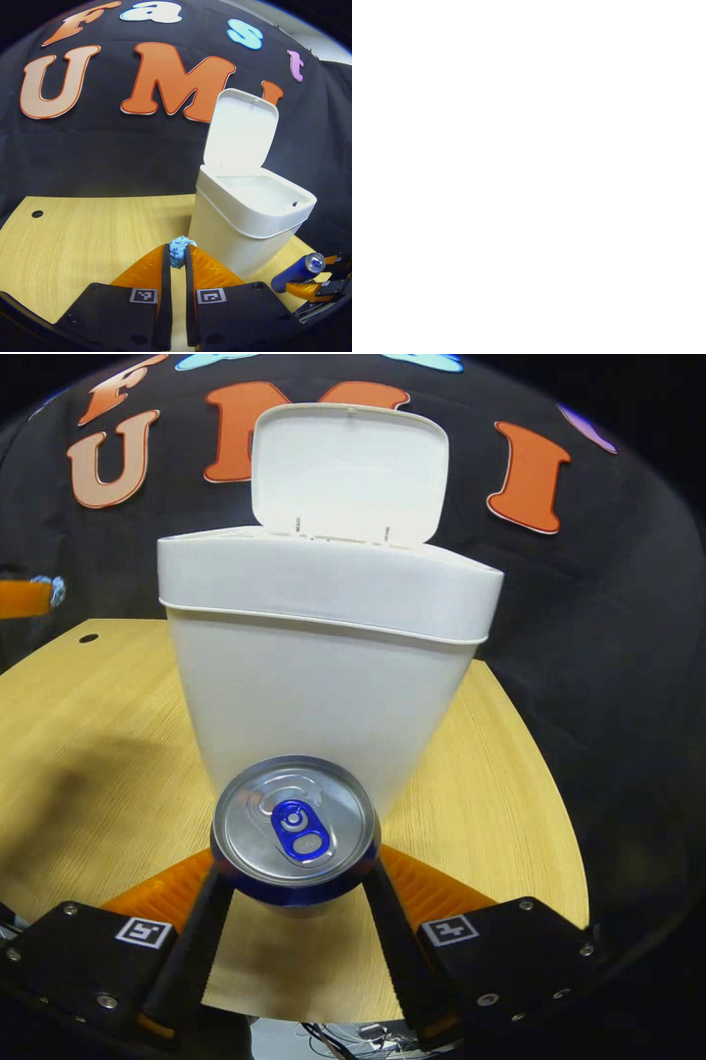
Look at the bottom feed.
how far the blue pop can at (294, 830) from the paper at (54, 589)
Answer in a sentence. -> That's roughly 9.6 in.
What's the spatial distance between the wooden desk at (75, 747) and the white bin at (320, 677)? Tell me briefly. -> Just about 15.4 in.
How far away from the viewer does the white bin at (320, 677) sit? Answer in a sentence. -> That's 6.9 in.
